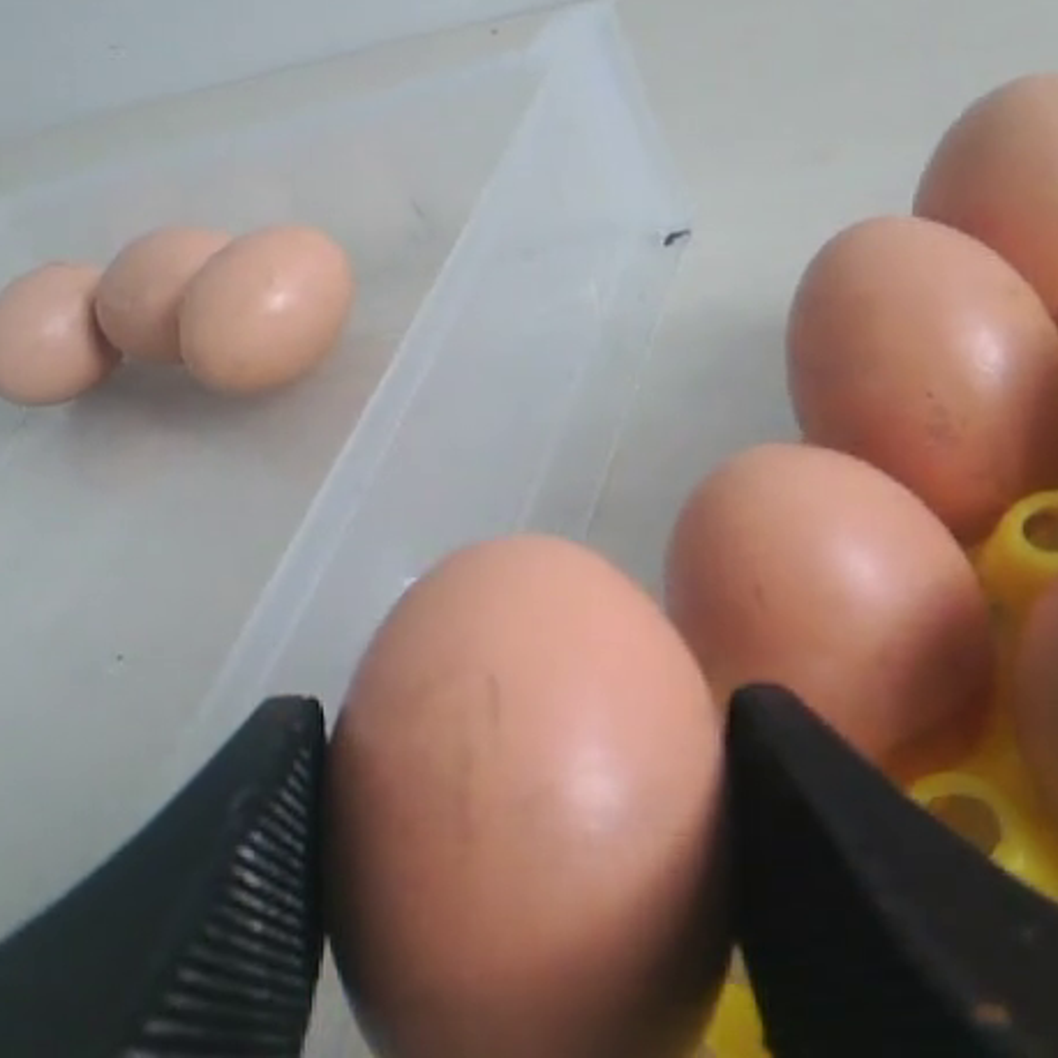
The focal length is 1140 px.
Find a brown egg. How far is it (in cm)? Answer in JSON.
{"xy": [525, 756], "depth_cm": 9.2}
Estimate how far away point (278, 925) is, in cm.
9.8
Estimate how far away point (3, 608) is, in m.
0.336
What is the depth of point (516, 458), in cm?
25.9
